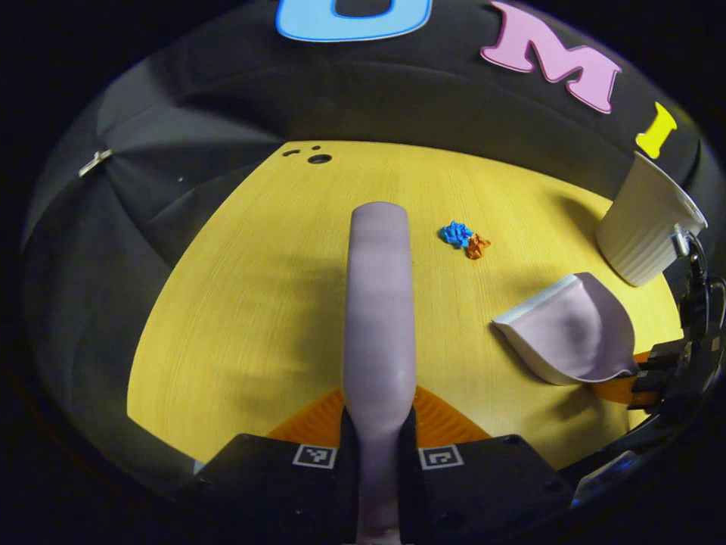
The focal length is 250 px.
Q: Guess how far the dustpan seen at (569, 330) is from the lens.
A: 220 mm.
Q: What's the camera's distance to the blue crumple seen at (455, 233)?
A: 313 mm.
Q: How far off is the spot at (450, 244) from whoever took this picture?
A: 318 mm.
